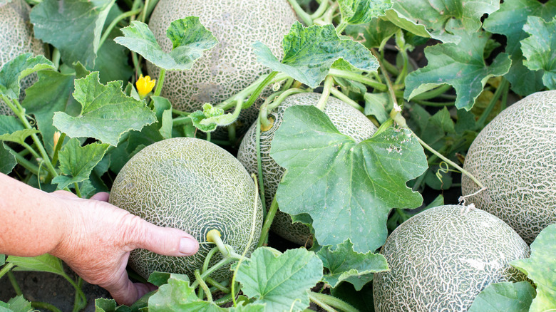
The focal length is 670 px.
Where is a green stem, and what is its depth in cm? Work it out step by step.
Pixel: (260, 167)
Edges: (259, 115), (264, 219)
Span in the image = √((264 − 259)² + (219 − 115)²) = 104 px
Actual span ≈ 9.8 cm
Depth = focal length × actual span / span in the image = 670 × 9.8 / 104 = 63.1 cm
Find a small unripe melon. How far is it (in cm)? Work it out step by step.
Pixel: (188, 200)
Edges: (121, 170), (259, 231)
Span in the image = √((259 − 121)² + (231 − 170)²) = 151 px
Actual span ≈ 12.9 cm
Depth = focal length × actual span / span in the image = 670 × 12.9 / 151 = 57.2 cm
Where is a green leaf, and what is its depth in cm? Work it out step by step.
Pixel: (344, 177)
Edges: (271, 144), (417, 206)
Span in the image = √((417 − 271)² + (206 − 144)²) = 159 px
Actual span ≈ 13.7 cm
Depth = focal length × actual span / span in the image = 670 × 13.7 / 159 = 57.7 cm
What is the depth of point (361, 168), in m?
0.590
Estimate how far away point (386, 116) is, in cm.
69.3
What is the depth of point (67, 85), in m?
0.687
